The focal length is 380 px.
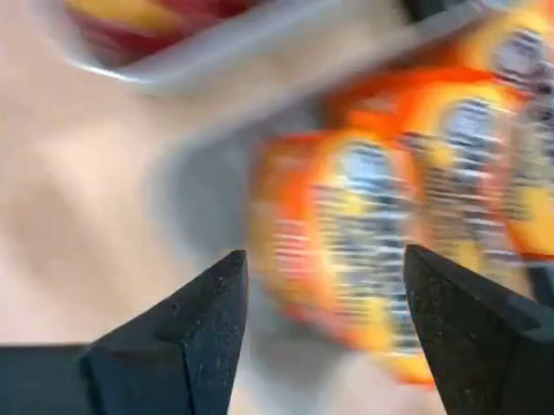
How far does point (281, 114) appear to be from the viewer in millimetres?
237

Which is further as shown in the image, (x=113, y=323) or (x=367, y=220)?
(x=113, y=323)

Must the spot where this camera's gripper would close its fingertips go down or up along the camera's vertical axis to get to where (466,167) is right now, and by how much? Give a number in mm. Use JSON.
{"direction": "up", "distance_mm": 37}

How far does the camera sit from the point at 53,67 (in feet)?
0.69

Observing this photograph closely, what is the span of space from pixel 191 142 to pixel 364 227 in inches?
4.77

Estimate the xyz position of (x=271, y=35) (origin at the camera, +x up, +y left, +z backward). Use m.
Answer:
(0.107, 0.003, -0.232)

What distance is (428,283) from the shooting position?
0.288 feet

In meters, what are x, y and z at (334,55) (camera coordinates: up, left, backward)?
(0.098, -0.037, -0.241)

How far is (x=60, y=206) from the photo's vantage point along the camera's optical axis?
21.7 centimetres

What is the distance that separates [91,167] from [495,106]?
214mm

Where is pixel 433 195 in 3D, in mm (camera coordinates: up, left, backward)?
(5, -70, -167)

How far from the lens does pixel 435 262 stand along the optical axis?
9.4cm

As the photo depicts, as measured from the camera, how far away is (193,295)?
77 mm

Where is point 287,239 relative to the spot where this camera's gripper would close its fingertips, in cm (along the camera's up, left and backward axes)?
(0.5, 0.9, -5.4)

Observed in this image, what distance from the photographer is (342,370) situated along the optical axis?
0.26 m

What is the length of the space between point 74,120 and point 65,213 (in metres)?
0.05

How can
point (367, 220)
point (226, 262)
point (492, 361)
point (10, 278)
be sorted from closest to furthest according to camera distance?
1. point (492, 361)
2. point (226, 262)
3. point (367, 220)
4. point (10, 278)

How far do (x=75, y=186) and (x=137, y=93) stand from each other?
64 mm

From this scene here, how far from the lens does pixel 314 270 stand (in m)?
0.16

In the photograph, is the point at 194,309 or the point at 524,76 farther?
the point at 524,76

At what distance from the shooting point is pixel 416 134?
163 millimetres

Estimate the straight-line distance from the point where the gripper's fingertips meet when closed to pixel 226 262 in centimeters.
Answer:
2.9

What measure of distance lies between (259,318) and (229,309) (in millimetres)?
168

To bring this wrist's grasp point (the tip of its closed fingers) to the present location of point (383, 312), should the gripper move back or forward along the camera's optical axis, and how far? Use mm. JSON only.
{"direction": "forward", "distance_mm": 57}

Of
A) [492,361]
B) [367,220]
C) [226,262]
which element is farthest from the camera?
[367,220]

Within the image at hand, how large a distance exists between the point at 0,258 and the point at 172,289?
96 millimetres

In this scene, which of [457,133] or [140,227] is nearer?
[457,133]
